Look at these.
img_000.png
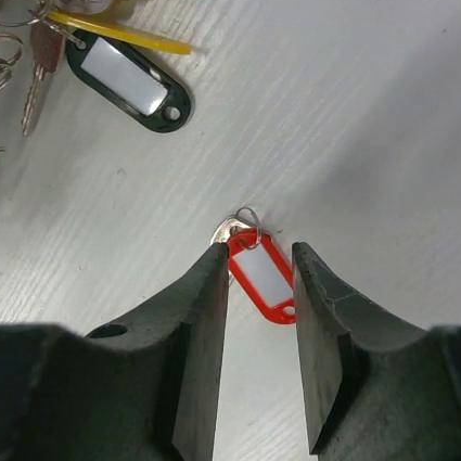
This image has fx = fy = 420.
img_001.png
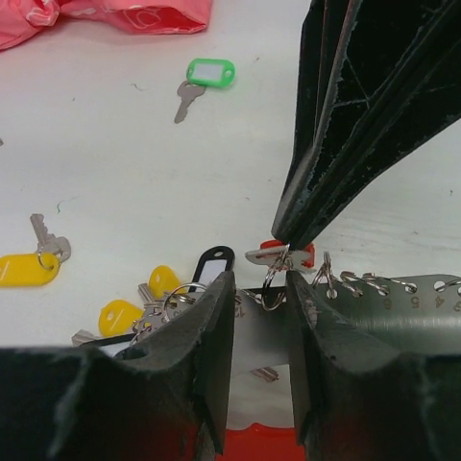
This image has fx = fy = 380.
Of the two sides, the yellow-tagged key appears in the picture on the left.
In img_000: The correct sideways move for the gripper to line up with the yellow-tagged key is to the left.
